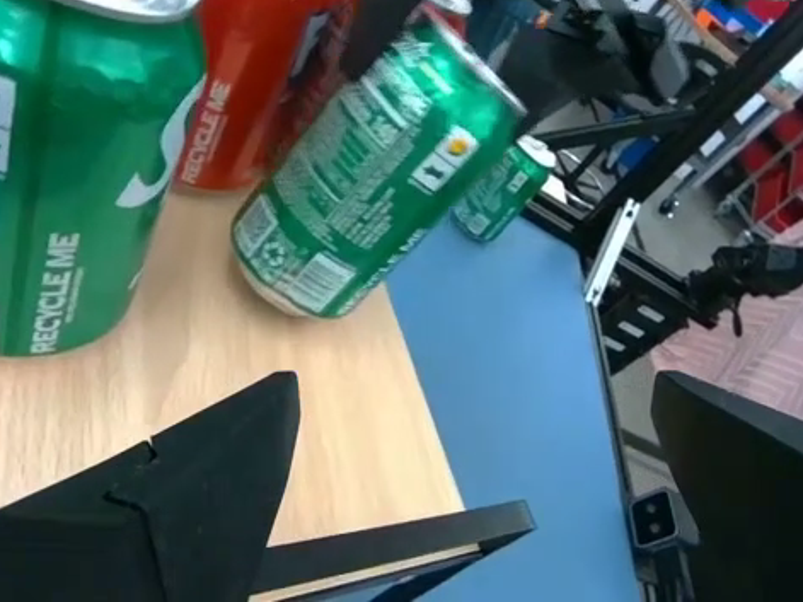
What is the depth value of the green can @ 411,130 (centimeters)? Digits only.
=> 18.6
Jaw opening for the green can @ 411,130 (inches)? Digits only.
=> 2.3
